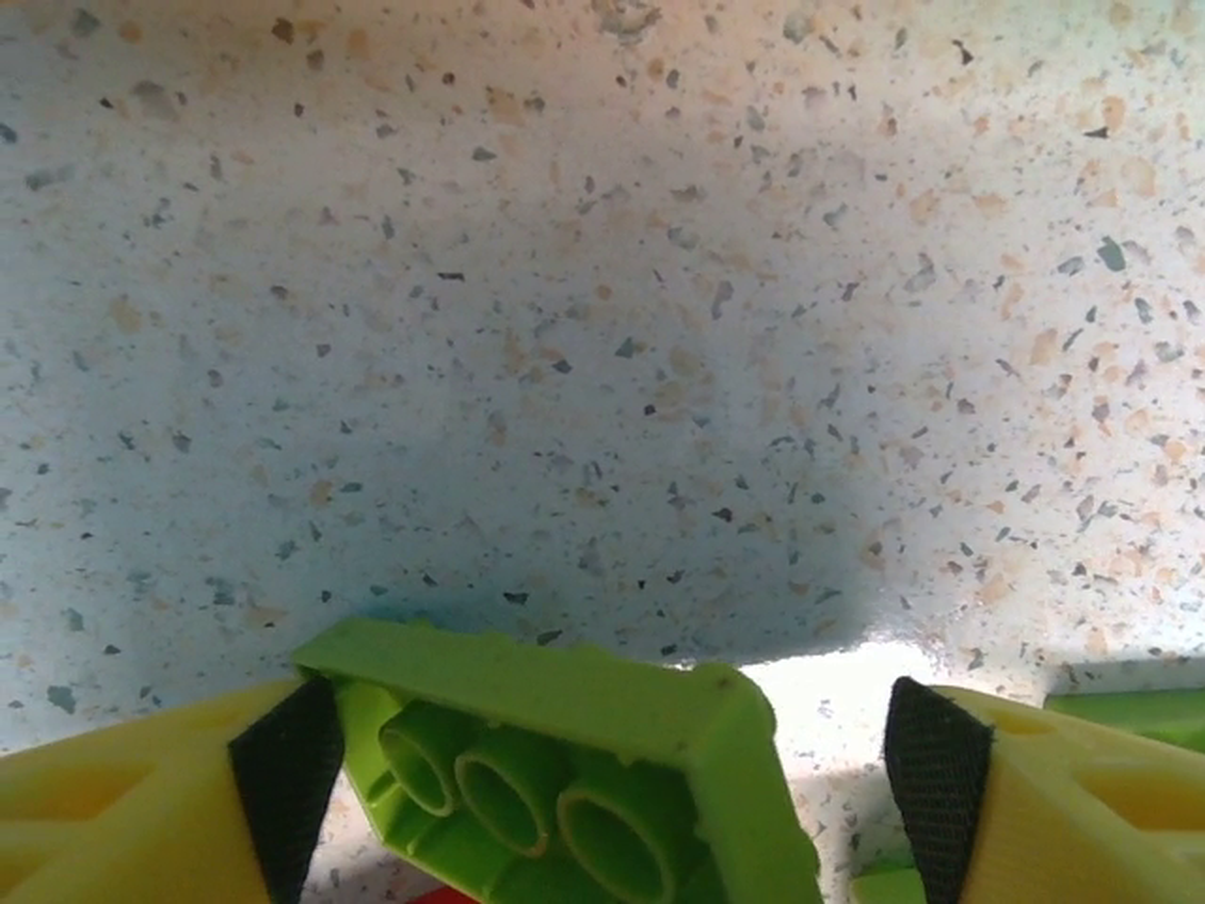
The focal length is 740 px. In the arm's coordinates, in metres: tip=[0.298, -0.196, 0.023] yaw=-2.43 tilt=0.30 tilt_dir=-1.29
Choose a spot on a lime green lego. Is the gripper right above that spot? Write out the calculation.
Lime green lego: pixel (533, 773)
Where the gripper would land: (612, 720)
Offset right in the image: about -0.010 m
Offset up in the image: about 0.002 m
Image right, in the arm's axes = (cos(yaw), sin(yaw)) = (cos(-2.43), sin(-2.43)) = (-0.757, -0.653)
Image up, in the arm's axes = (-sin(yaw), cos(yaw)) = (0.653, -0.757)
Move = offset right * image right + offset up * image up = -0.010 * (-0.757, -0.653) + 0.002 * (0.653, -0.757) = (0.009, 0.005) m
New position = tip + move = (0.298, -0.196) + (0.009, 0.005) = (0.307, -0.191) m
Length of the move = sqrt(0.009^2 + 0.005^2) = 0.010 m
Lined up (within 0.02 m)? 0.010 < 0.02, so yes
